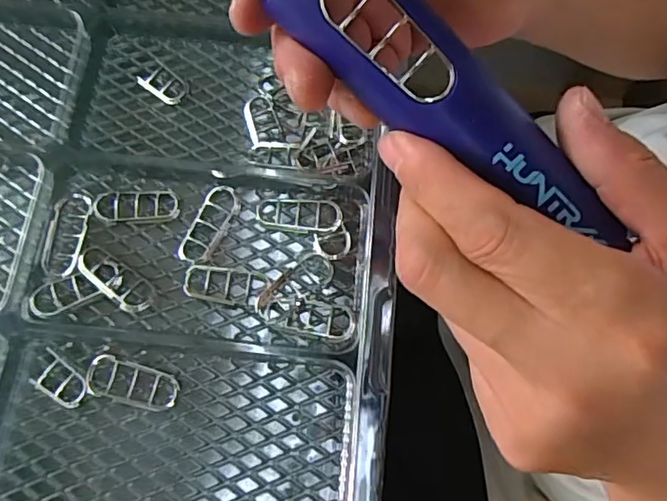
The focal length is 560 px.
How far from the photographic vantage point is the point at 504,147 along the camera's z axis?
6.86 inches

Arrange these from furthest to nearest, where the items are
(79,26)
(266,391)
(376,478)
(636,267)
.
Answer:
(79,26) → (266,391) → (376,478) → (636,267)

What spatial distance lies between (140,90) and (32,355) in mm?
180

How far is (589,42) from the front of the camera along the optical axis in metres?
0.315

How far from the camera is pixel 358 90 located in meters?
0.182

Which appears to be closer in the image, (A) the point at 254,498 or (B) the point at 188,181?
(A) the point at 254,498

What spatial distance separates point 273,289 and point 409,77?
199mm

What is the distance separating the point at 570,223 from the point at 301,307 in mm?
191

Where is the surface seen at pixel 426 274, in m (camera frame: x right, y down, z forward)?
(0.027, 0.007, 0.167)

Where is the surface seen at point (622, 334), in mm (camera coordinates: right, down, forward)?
(75, 21, 149)

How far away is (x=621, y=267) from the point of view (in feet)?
0.502

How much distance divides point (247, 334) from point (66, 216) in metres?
0.138

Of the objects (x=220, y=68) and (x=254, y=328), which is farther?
(x=220, y=68)

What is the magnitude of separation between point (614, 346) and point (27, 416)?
0.309 m

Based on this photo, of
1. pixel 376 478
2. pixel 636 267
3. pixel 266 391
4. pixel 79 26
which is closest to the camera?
pixel 636 267

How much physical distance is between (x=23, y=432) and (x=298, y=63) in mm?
272

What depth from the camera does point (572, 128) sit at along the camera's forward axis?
0.177 metres

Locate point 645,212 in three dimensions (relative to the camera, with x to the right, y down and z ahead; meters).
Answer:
(0.096, -0.012, 0.174)

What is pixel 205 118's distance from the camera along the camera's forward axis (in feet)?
1.210

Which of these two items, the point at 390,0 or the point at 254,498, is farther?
the point at 254,498

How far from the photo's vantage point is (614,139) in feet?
0.570

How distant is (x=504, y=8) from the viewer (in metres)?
0.236

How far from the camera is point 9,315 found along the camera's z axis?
1.059 ft
